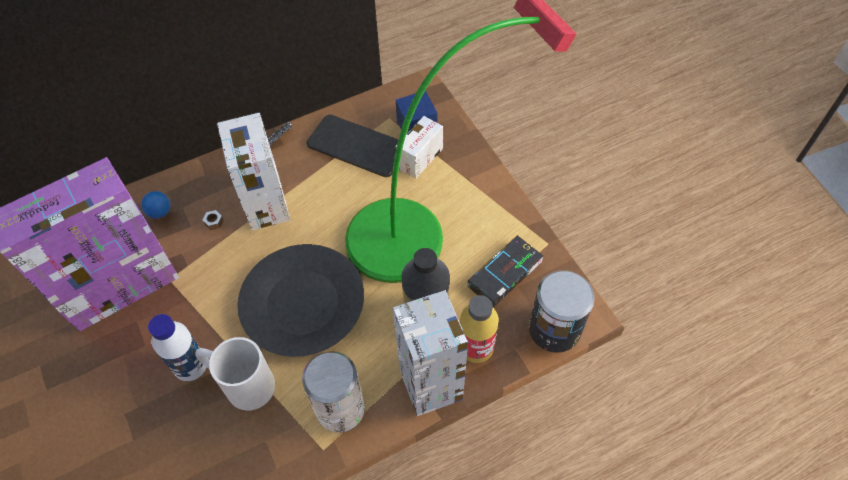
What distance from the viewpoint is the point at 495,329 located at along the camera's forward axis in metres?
0.945

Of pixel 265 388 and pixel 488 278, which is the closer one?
pixel 265 388

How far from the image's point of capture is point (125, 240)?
3.163 ft

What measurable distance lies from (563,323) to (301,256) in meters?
0.402

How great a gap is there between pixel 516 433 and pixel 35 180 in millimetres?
1239

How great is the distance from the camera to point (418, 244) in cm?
109.3

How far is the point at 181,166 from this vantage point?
3.948 ft

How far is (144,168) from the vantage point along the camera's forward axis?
60.80 inches

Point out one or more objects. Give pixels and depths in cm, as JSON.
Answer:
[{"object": "box", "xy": [253, 171], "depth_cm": 101.9}]

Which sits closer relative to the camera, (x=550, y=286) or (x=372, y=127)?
(x=550, y=286)

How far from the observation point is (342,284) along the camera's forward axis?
1.069 meters

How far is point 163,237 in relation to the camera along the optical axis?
1130 millimetres

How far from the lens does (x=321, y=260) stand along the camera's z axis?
1.088m

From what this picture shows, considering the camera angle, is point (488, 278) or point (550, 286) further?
point (488, 278)

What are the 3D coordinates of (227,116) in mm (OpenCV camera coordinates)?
(-415, -261, 1543)

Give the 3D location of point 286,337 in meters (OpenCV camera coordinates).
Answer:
(-0.193, 0.137, 1.027)

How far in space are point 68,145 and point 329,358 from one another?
0.836 metres

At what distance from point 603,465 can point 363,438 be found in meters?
1.036
